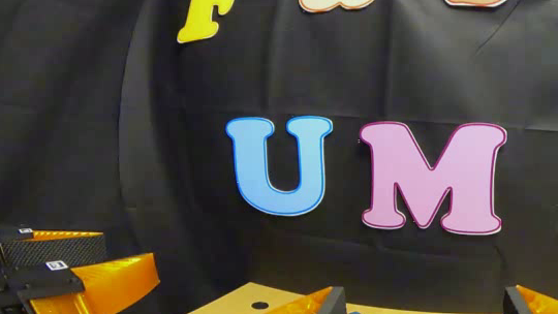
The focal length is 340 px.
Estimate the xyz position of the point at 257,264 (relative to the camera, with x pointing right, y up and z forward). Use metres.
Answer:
(-0.100, -0.426, 1.138)

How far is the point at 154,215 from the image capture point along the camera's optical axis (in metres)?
1.132

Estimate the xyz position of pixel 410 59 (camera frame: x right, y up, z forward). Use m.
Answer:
(0.342, 0.304, 0.810)

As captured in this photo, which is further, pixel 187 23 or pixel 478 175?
pixel 187 23

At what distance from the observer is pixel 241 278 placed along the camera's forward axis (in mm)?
1186

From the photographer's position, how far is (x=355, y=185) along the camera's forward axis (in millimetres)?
927

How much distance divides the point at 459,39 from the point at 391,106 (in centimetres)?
29.0

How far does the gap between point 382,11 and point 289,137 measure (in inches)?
19.82

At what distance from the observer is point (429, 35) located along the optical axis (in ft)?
2.573

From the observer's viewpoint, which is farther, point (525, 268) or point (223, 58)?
point (223, 58)

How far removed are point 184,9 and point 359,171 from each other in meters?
0.994

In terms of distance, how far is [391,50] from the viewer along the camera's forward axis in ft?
2.745

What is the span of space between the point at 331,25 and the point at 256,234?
0.802m

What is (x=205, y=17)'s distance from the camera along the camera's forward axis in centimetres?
112.1

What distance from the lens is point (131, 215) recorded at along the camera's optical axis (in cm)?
106.2

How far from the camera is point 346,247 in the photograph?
0.963m

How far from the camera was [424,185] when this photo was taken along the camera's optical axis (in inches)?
32.12

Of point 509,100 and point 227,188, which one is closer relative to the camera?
point 509,100

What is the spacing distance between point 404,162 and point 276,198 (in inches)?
16.57

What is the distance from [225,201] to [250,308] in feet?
1.356

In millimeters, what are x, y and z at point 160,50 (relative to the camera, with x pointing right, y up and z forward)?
(-494, 438, 1177)
